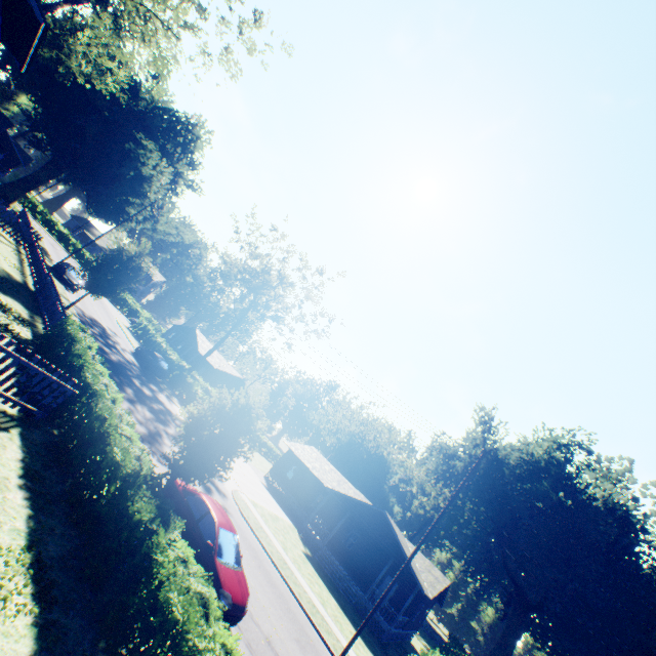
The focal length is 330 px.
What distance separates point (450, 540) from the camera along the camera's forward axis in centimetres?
7512

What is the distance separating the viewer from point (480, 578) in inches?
2055

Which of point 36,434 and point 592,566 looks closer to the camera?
point 36,434

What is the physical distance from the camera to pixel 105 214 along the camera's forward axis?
4703cm

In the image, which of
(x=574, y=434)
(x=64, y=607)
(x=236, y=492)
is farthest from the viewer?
(x=574, y=434)

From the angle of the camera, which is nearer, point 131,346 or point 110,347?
point 110,347

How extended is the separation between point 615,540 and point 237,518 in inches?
1827

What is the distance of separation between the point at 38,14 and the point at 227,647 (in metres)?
16.3

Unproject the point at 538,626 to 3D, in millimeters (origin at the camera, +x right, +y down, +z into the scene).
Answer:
(30805, 43697, 47969)

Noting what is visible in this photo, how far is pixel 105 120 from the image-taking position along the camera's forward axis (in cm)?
3647

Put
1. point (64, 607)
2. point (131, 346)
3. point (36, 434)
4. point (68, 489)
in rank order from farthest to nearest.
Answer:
point (131, 346) → point (36, 434) → point (68, 489) → point (64, 607)

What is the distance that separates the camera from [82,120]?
36562 millimetres

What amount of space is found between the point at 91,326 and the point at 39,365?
20543mm

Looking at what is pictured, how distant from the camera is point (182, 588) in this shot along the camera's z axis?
6293 mm

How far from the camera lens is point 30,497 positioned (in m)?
7.57

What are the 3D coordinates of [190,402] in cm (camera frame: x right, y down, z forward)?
(-1394, 751, 3316)

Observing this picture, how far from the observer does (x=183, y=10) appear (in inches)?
1005

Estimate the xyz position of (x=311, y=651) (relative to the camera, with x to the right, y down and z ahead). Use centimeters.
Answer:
(-68, 1301, 1320)

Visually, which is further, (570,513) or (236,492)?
(570,513)

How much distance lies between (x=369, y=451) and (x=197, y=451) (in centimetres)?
5823

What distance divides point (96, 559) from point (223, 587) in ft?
13.2

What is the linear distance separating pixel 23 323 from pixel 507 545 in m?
52.6

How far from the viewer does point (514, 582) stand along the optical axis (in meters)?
45.6
